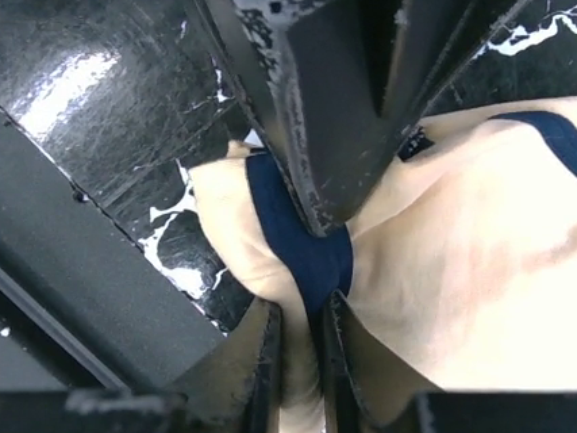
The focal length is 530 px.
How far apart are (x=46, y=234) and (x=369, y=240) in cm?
9.2

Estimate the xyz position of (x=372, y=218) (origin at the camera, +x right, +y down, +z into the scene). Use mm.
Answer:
(21, 1, 135)

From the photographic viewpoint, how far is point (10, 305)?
155 mm

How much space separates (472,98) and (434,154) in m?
0.024

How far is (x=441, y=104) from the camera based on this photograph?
0.482ft

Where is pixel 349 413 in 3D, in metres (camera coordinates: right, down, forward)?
(0.008, 0.026, 0.069)

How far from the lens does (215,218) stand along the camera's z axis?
0.443 feet

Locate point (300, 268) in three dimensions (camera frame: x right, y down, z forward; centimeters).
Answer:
(0.3, 1.2, 12.6)

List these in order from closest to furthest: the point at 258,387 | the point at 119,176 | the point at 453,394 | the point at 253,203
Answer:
the point at 453,394 < the point at 258,387 < the point at 253,203 < the point at 119,176

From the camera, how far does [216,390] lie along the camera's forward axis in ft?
0.257

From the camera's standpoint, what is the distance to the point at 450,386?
0.146 m

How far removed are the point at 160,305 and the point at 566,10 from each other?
14.2 cm

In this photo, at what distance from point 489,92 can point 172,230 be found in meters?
0.097

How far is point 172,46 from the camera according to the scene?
14.2 centimetres

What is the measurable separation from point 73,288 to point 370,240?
8.7 cm

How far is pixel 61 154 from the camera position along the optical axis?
145 mm

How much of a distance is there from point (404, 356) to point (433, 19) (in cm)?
9.9

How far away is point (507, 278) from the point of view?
0.142 meters

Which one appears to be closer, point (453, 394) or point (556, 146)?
point (453, 394)

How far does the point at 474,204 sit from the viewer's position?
140mm

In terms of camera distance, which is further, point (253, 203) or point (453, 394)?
point (253, 203)

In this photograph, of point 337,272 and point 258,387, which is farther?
point 337,272

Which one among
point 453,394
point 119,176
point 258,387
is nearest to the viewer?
point 453,394
